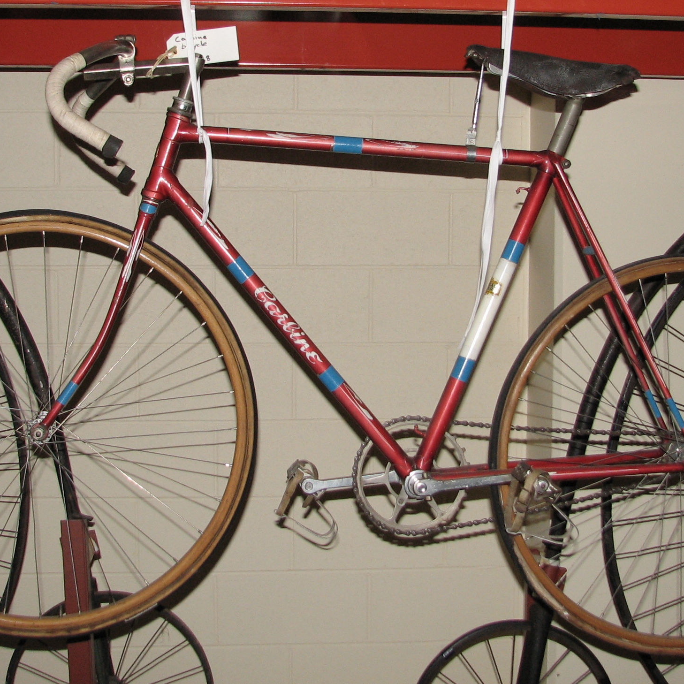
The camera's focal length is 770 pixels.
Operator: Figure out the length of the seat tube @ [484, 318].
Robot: 52.1 cm
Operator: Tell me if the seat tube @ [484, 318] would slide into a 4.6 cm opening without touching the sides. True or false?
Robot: true
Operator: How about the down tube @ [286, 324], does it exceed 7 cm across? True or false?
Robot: false
